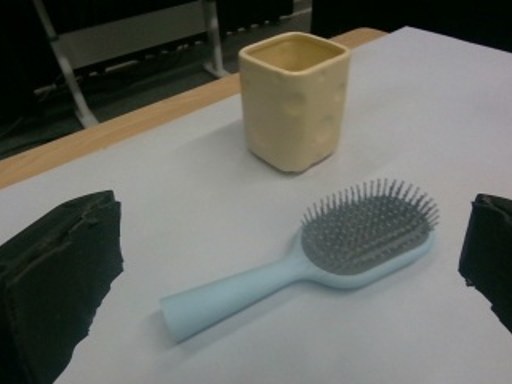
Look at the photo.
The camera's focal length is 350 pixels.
Tell me how wide the cup is. Tell me briefly.
I'd estimate 9.9 centimetres.
From the image, estimate how long the cup really is. Tell me briefly.
I'd guess 14.0 centimetres.
What is the true 3D distance from the cup seen at column 311, row 76 to the brush handle seen at column 197, row 308? Tell me briefly.
Straight line: 19.9 centimetres.
Give me the range from the camera to the cup. Tell me briefly.
The cup sits about 28.5 centimetres away.
